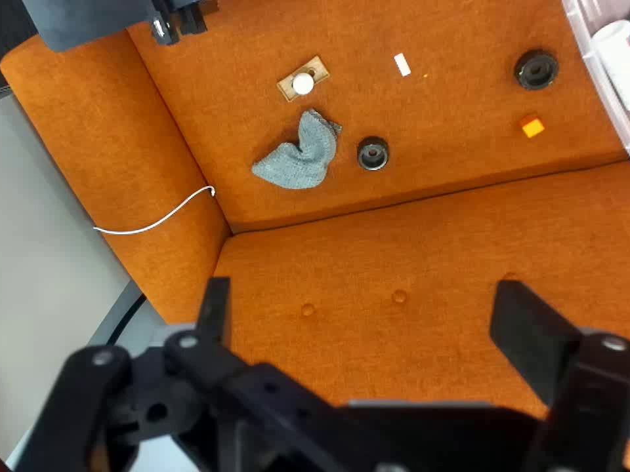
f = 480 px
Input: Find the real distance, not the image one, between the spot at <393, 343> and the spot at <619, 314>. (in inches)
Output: 13.1
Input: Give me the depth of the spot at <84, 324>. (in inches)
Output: 38.5
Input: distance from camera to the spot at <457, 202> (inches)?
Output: 37.8
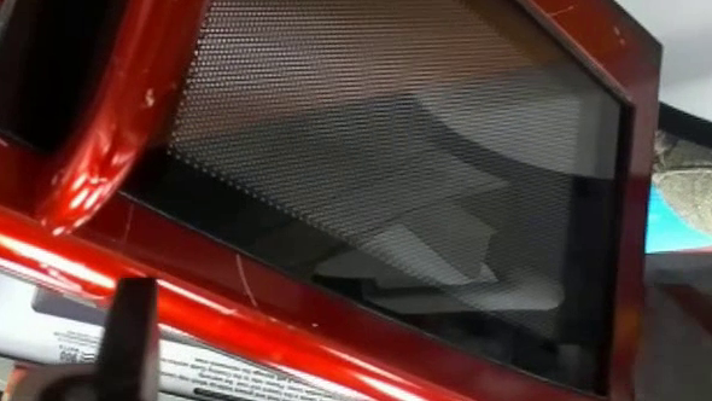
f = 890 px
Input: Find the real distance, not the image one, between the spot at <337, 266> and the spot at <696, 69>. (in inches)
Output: 29.7
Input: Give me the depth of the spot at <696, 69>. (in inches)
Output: 39.5
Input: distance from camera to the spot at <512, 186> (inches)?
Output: 18.5
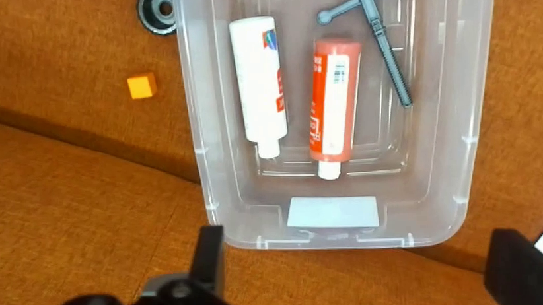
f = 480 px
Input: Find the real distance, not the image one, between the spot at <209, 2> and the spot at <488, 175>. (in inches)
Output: 16.3
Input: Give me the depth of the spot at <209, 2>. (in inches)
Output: 20.8
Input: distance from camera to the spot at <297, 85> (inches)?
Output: 24.4
